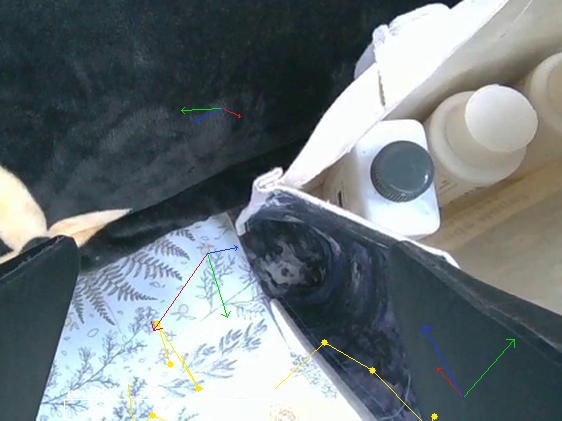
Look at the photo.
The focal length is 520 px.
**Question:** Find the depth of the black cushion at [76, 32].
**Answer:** Around 0.267 metres.

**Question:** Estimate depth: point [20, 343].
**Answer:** That's 0.111 metres.

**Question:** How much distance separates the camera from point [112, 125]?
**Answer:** It's 0.299 metres away.

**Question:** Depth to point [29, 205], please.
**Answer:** It's 0.314 metres away.

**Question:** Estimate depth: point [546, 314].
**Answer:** Its depth is about 0.095 metres.

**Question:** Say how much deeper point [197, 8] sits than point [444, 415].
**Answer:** Approximately 0.168 metres.

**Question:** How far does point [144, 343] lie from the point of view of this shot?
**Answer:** About 0.454 metres.

